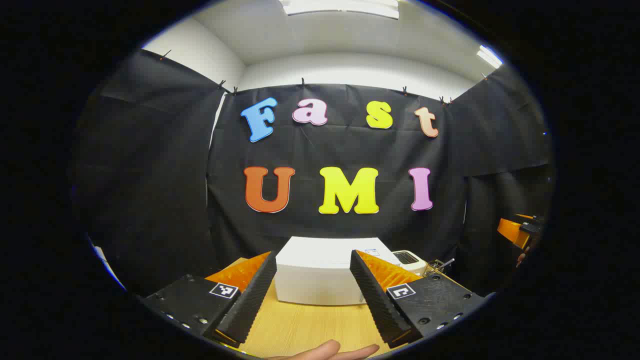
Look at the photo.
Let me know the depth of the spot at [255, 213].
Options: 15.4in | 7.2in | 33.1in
33.1in
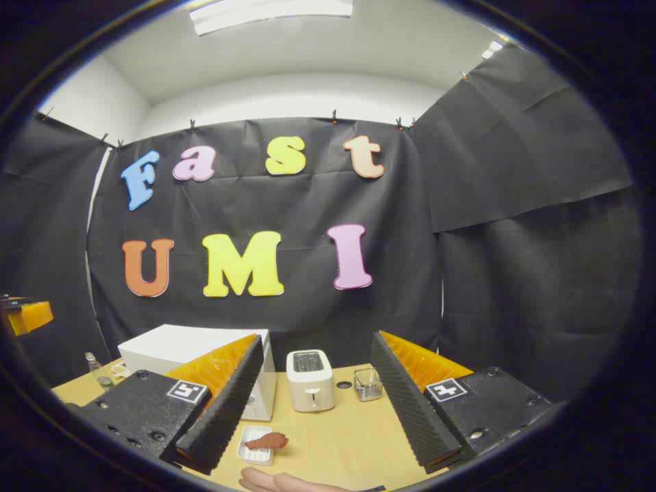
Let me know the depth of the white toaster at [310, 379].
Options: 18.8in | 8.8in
18.8in
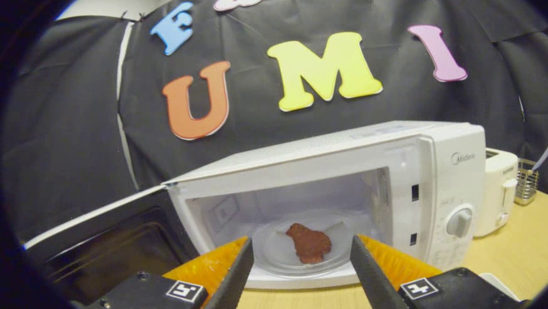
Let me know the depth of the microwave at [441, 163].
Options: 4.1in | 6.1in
6.1in
